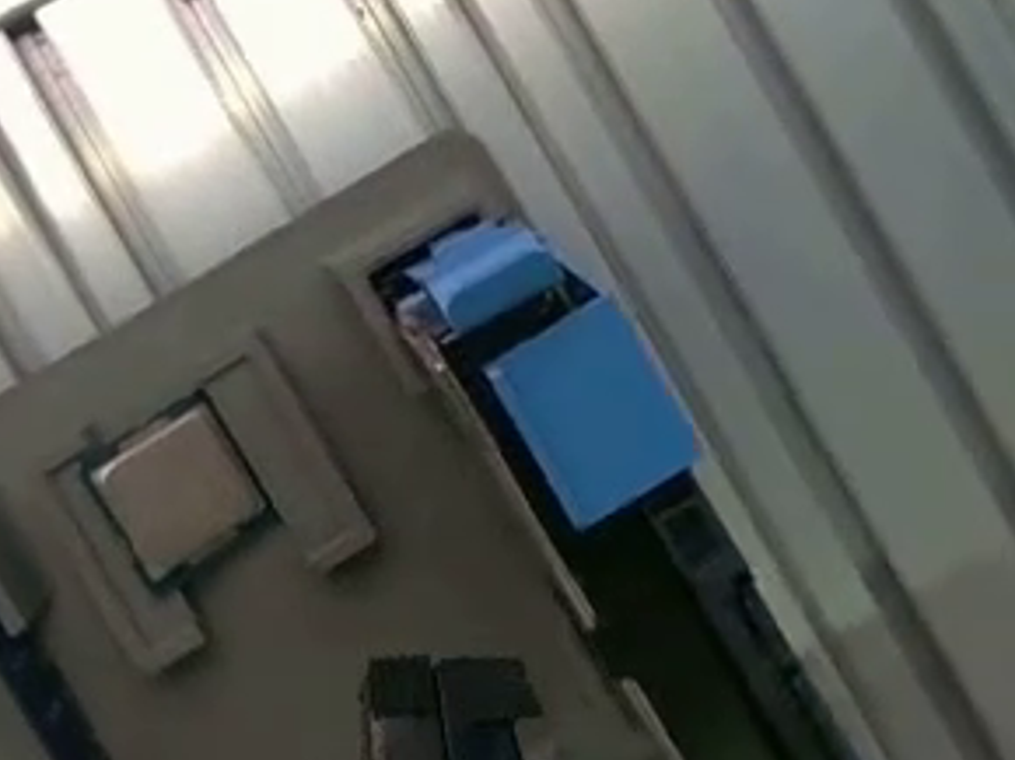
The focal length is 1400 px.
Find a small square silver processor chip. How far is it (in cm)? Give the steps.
Pixel: (173, 488)
Edges: (119, 526), (236, 456)
Apparent span = √((236 − 119)² + (526 − 456)²) = 136 px
Real span ≈ 3.2 cm
Distance = focal length × real span / apparent span = 1400 × 3.2 / 136 = 32.9 cm
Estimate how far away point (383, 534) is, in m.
0.336
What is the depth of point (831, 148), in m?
0.354
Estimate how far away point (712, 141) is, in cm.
35.2
